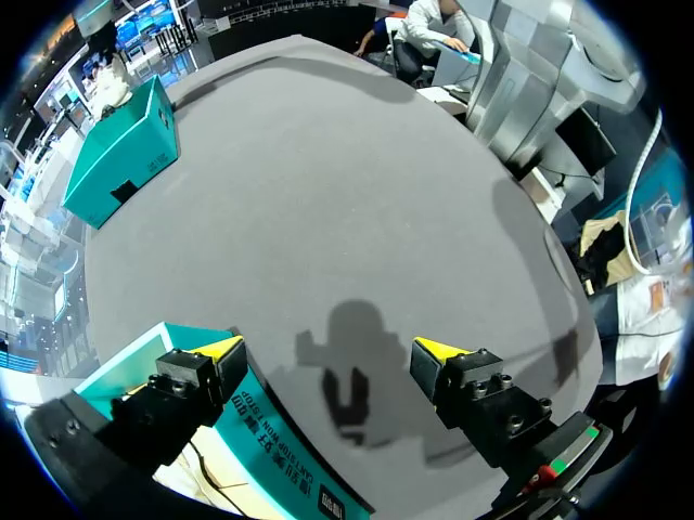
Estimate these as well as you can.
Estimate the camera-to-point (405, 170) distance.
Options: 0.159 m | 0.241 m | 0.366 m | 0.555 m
0.366 m
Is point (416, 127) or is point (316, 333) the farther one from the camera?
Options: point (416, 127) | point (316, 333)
point (416, 127)
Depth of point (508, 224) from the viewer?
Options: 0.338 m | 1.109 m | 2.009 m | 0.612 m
0.338 m
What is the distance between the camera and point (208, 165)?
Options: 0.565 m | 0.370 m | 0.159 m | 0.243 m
0.370 m
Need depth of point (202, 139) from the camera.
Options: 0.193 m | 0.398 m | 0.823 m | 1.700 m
0.398 m
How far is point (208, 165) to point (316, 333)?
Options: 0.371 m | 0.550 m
0.371 m
